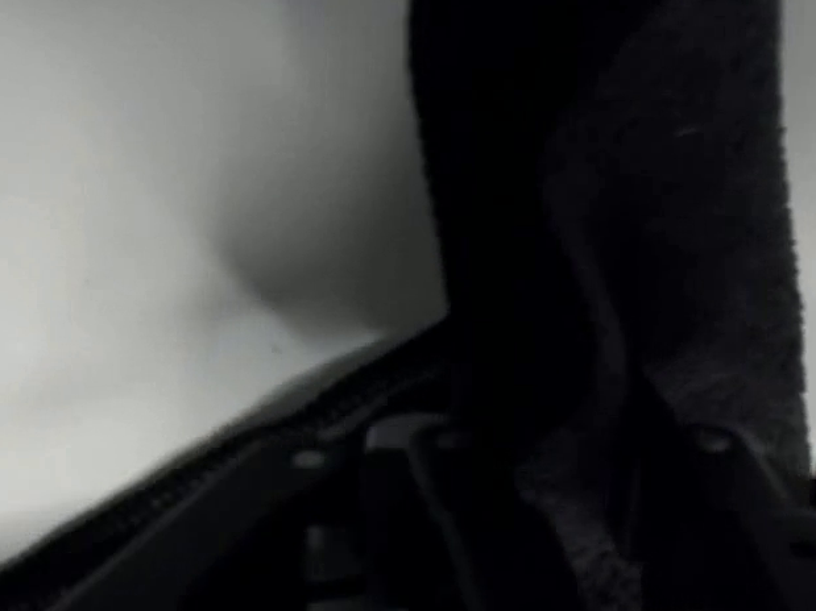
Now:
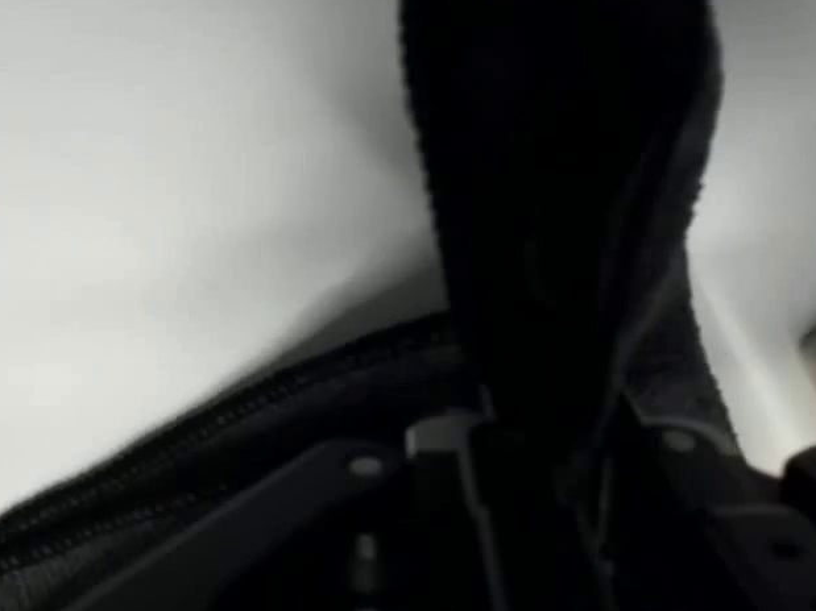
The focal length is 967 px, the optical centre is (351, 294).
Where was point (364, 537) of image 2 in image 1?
on the gripper
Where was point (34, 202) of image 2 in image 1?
[75, 271]
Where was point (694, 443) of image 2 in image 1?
on the gripper
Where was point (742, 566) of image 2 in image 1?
on the gripper
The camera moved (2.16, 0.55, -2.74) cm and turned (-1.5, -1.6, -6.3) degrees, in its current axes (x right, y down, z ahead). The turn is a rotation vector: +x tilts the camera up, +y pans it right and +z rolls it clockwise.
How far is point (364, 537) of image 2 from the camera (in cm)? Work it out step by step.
In image 1: it moves with the camera, so can't triangulate
Depth by eye ~ 11.4 cm
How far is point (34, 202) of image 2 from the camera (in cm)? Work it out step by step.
In image 1: (75, 271)
Lens distortion: small
With the camera's turn undone = (75, 271) rotated by (1.5, 1.6, 6.3) degrees = (109, 217)
Shift in x = 109 - 34 = 75 px
Pixels from centre = 109 - 351 = -242 px
Depth = (focal length * move right - pixels from centre * move ahead) / shift = (967 * 2.16 - (-242) * (-2.74)) / 75 = (2088.72 - 663.08) / 75 = 1425.64 / 75 = 19.0 cm
